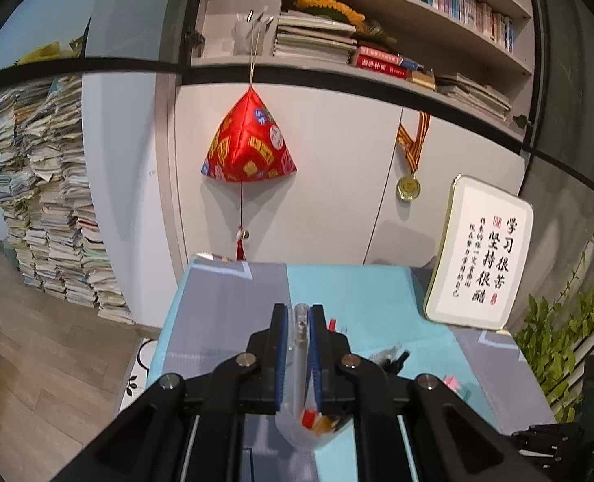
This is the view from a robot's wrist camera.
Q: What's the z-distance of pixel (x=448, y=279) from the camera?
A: 13.4 inches
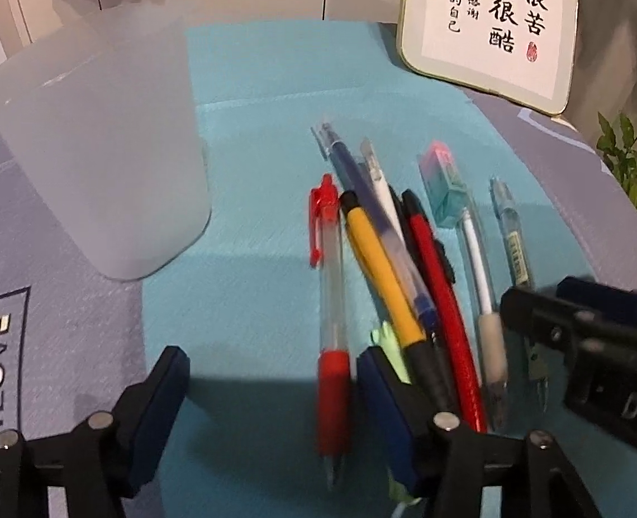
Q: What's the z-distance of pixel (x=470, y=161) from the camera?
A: 8.0 inches
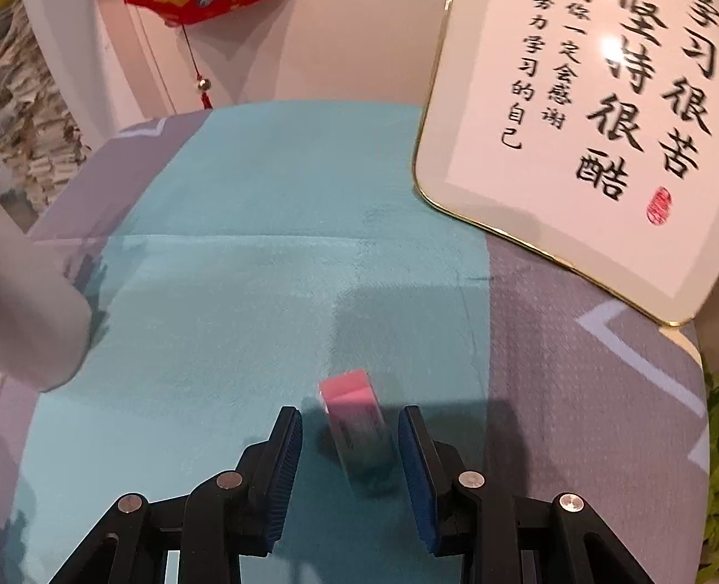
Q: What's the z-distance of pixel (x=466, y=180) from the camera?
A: 6.8 inches
